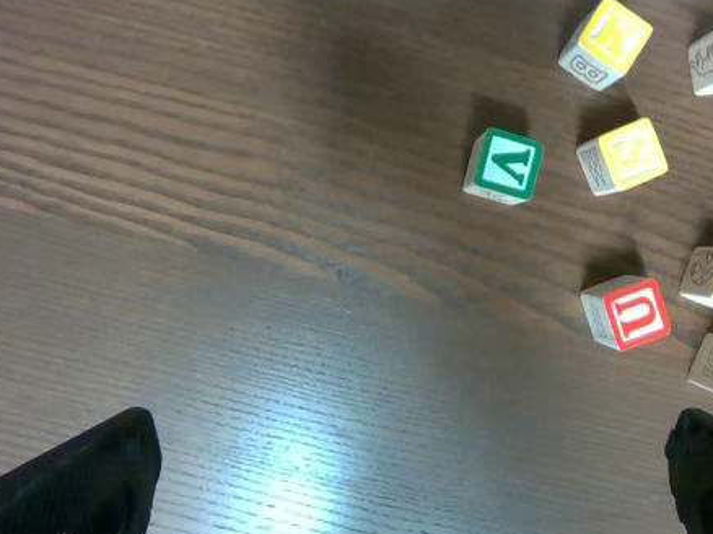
### Along the approach axis only, how far from the fingertips to the pale block at x=505, y=163?
Options: 7.3in | 13.6in | 46.8in | 25.2in
7.3in

### Gripper vs the yellow block at x=617, y=33 in the camera picture: move up or move down to point straight at it?
Options: down | up
up

### Give the lateral move that would center the gripper on the yellow block at x=617, y=33.
Options: left by 4.2in | right by 4.2in
right by 4.2in

### What forward advance puts the fingertips level with the yellow block at x=617, y=33?
Options: 8.6in | 13.1in
8.6in

### Is the gripper to the left of the pale block at x=505, y=163 in the image?
Options: No | Yes
Yes

